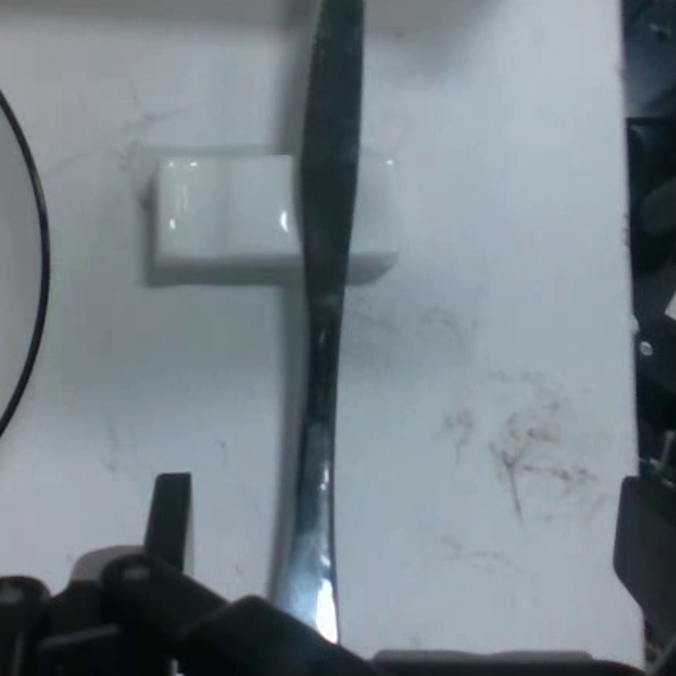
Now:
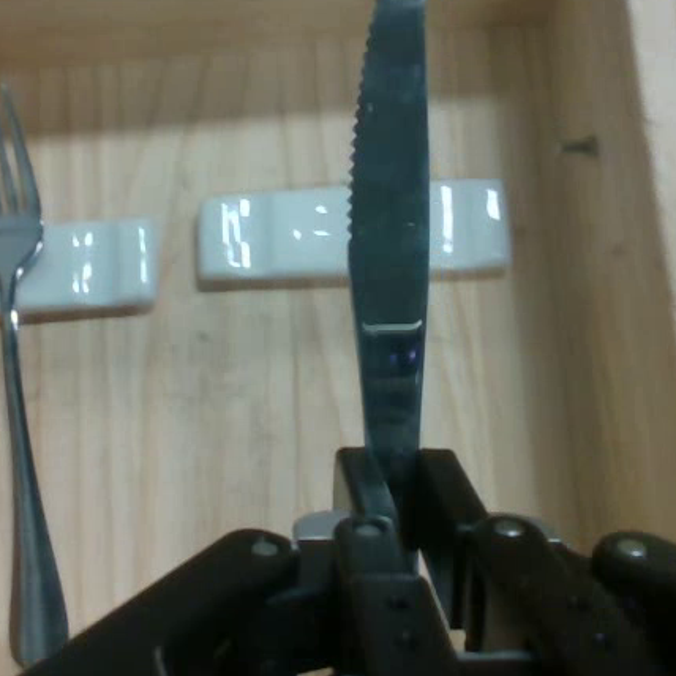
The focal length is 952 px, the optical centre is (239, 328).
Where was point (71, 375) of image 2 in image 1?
out of view
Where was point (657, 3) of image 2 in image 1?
out of view
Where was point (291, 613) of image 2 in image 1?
moved
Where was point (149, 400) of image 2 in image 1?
out of view
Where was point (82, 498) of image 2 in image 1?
out of view
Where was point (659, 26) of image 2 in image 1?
out of view
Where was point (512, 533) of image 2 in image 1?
on the gripper
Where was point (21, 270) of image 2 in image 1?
out of view
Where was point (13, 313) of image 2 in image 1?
out of view
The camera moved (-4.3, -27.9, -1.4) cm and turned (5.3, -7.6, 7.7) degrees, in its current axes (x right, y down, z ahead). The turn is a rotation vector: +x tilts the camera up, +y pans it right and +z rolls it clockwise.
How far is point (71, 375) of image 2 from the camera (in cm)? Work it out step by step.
In image 1: out of view, so can't triangulate
Depth ≈ 34.4 cm
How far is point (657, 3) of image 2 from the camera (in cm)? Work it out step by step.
In image 1: out of view, so can't triangulate
Depth ≈ 27.2 cm
